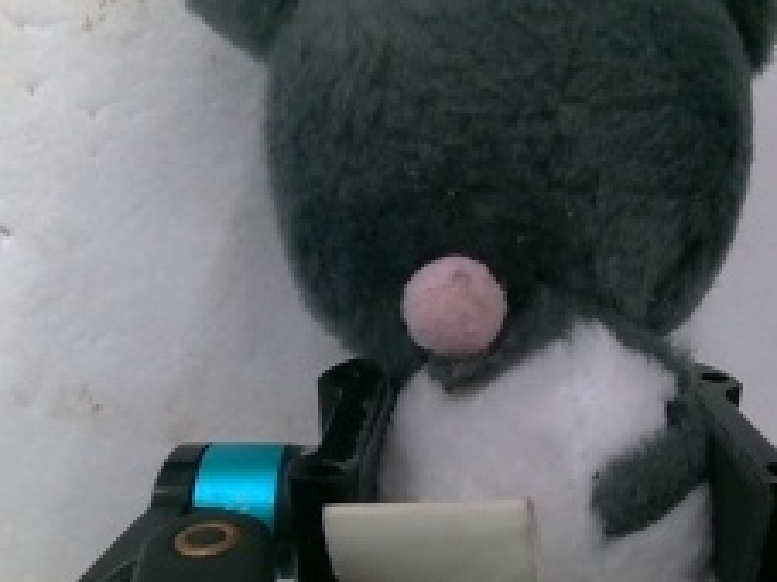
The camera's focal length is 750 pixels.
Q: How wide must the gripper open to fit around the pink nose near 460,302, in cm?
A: roughly 1.0 cm
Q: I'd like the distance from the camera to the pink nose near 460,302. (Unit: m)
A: roughly 0.074 m
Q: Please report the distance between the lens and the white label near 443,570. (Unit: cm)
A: roughly 7.3 cm
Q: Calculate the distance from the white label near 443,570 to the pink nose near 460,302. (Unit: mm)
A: roughly 26 mm
